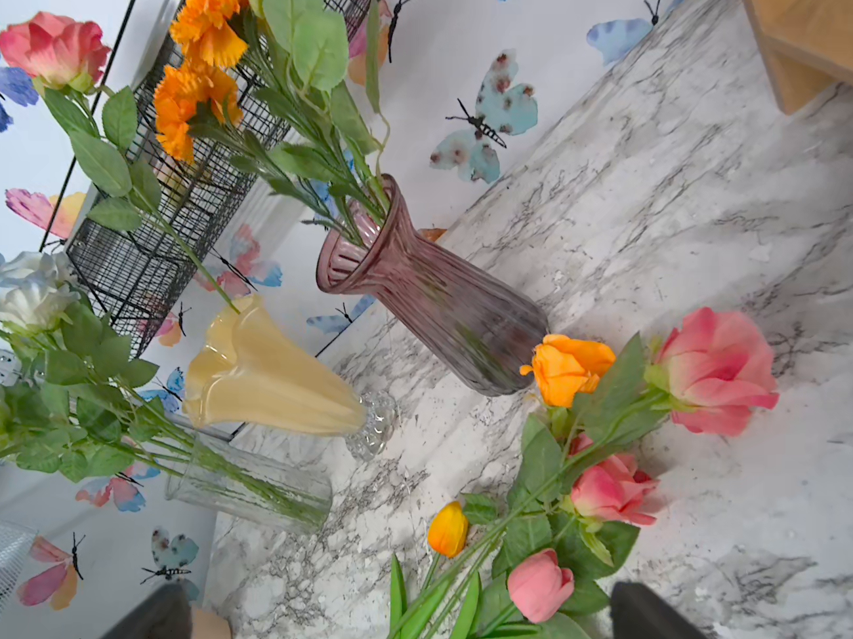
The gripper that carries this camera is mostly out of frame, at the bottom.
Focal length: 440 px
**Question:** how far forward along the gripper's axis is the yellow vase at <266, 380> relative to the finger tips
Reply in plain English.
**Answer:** In the gripper's forward direction, the gap from the tips to the yellow vase at <266, 380> measures 32.4 cm.

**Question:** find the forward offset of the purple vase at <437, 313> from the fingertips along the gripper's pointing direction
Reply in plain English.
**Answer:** The purple vase at <437, 313> lies ahead of the gripper tips, along the gripper axis, by 28.8 cm.

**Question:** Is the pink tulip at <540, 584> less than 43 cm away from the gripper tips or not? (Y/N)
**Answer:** Y

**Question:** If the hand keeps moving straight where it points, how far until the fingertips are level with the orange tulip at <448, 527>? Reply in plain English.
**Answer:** To be level with the orange tulip at <448, 527>, the gripper must still advance 23.5 cm.

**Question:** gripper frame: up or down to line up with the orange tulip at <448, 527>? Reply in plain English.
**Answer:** To aim directly at the orange tulip at <448, 527>, the end effector must shift, in its own frame, down.

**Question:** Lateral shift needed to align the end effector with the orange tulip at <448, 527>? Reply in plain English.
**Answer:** Measured left/right from the fingertips, the orange tulip at <448, 527> sits 5.1 cm to the right.

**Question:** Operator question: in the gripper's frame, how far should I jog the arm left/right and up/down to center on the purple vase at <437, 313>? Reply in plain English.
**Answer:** The sideways and vertical offset from the gripper's axis to the purple vase at <437, 313> is 3.8 cm to the right and 4.3 cm down.

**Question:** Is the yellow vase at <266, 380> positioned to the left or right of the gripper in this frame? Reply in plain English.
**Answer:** With respect to the fingers, the yellow vase at <266, 380> is located on the left.

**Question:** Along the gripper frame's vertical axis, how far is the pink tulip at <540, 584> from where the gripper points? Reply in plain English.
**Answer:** The gripper's vertical error to the pink tulip at <540, 584>, expressed in its own frame, is 17.9 cm down.

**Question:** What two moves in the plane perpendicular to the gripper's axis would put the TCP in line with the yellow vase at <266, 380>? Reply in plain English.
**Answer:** The alignment correction needed for the yellow vase at <266, 380> in the gripper's frame is 12.6 cm to the left and 12.4 cm down.

